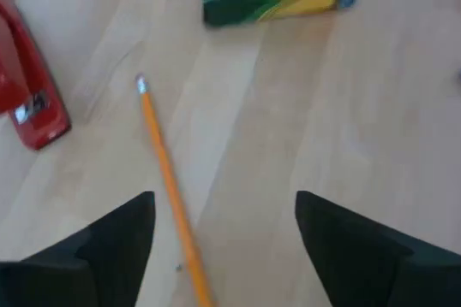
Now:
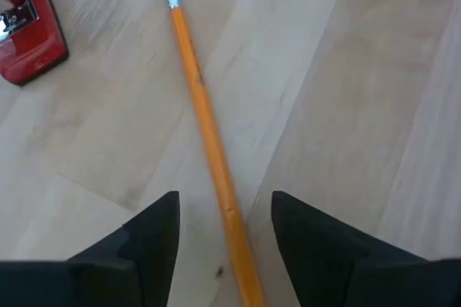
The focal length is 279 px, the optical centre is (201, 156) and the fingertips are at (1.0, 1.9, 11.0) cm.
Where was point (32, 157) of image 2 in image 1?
[49, 199]
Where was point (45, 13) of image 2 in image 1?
[53, 100]
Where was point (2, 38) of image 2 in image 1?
[24, 119]
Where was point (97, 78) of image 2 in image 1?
[92, 143]
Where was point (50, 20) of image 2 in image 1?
[57, 105]
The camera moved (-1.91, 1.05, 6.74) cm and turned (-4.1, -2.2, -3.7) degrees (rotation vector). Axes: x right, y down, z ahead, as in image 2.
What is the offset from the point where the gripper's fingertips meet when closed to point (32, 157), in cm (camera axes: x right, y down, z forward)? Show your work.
Same point in image 1: (49, 199)
Lens distortion: small
With the camera's turn undone = (49, 199) rotated by (4.1, 2.2, 3.7) degrees = (62, 169)
Shift in x = 62 − 32 = 30 px
Pixels from centre = 62 − 201 = -139 px
Depth = (focal length × move right − pixels from centre × move ahead) ÷ shift = (279 × (-1.91) − (-139) × 6.74) ÷ 30 = (-532.89 − (-936.86)) ÷ 30 = 403.97 ÷ 30 = 13.5 cm
Right of the camera = (x − centre x) × depth ÷ focal length = (32 − 201) × 13.5 ÷ 279 = -8.2 cm
Down from the camera = (y − centre y) × depth ÷ focal length = (157 − 156) × 13.5 ÷ 279 = 0.0 cm
From the fingertips = (right, down, depth) − fingertips = (-8.2, 0.0, 13.5) − (1.0, 1.9, 11.0) = (-9.2, -1.9, 2.5) cm
Between the fingers? no
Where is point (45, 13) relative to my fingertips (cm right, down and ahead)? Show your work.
Same point in image 1: (53, 100)
Lens distortion: small
With the camera's turn undone = (53, 100) rotated by (4.1, 2.2, 3.7) degrees = (68, 71)
Shift in y = 71 − 13 = 58 px
Pixels from centre = 71 − 156 = -85 px
Depth = (focal length × move down − pixels from centre × move ahead) ÷ shift = (279 × 1.05 − (-85) × 6.74) ÷ 58 = (292.95 − (-572.9)) ÷ 58 = 865.85 ÷ 58 = 14.9 cm
Right of the camera ≈ -8.5 cm
Down from the camera ≈ -7.8 cm
From the fingertips = (right, down, depth) − fingertips = (-8.5, -7.8, 14.9) − (1.0, 1.9, 11.0) = (-9.5, -9.7, 3.9) cm
Between the fingers? no
